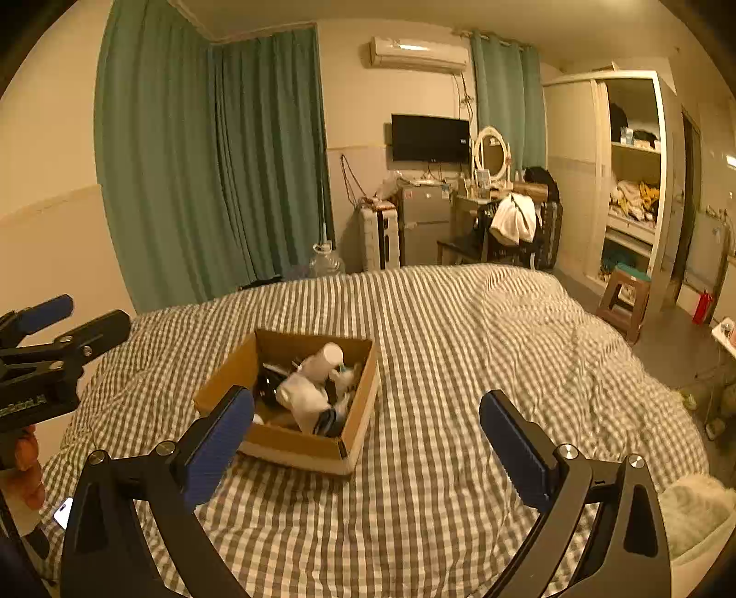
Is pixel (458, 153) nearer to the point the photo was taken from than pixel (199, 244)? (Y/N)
N
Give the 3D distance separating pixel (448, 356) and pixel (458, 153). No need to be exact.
2.4 metres
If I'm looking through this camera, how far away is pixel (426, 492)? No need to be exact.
0.3 metres
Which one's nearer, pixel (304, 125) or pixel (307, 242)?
pixel (304, 125)
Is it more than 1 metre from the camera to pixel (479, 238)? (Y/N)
Y
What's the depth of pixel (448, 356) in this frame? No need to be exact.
0.5 metres
